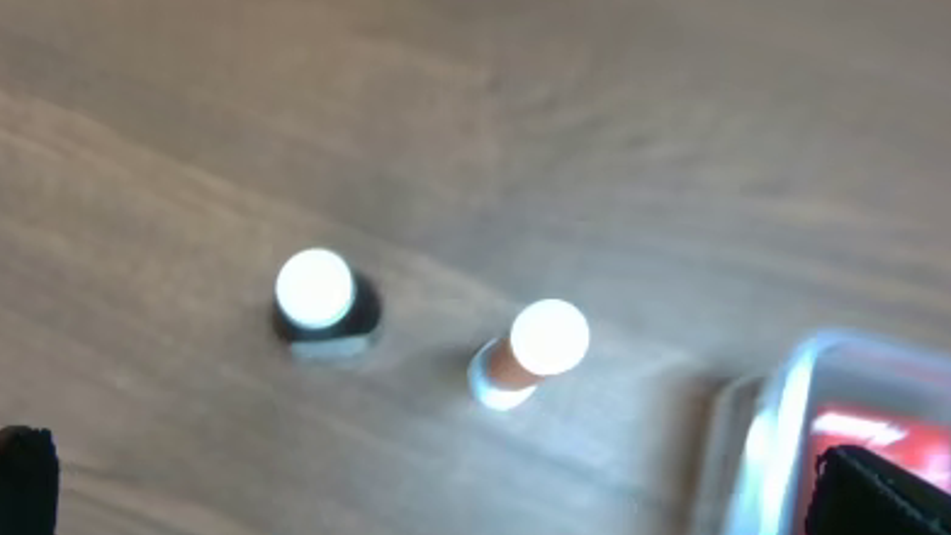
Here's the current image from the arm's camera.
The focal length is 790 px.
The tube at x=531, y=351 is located 20.1 cm from the end effector's fingertips.
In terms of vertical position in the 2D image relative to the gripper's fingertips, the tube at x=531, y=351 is further up.
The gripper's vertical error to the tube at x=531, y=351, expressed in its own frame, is 10.8 cm down.
